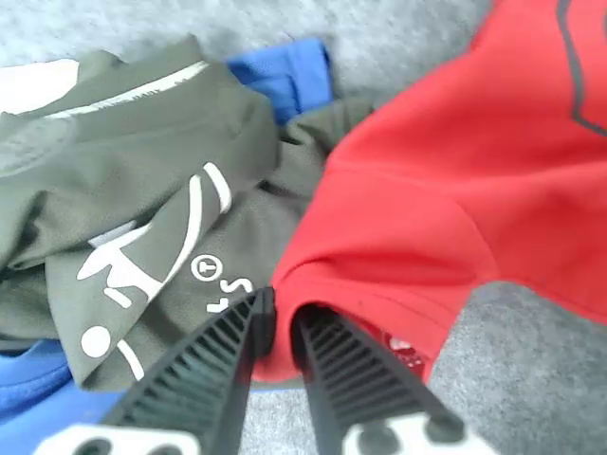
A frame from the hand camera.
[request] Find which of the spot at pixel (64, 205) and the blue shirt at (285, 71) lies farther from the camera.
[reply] The blue shirt at (285, 71)
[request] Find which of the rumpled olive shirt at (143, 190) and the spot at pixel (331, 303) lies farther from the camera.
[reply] The rumpled olive shirt at (143, 190)
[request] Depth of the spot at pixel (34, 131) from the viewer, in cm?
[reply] 16.3 cm
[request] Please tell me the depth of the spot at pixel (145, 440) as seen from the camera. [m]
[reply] 0.071 m
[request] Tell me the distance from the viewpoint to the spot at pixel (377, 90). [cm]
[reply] 22.0 cm
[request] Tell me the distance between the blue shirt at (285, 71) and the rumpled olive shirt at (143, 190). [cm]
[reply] 9.6 cm
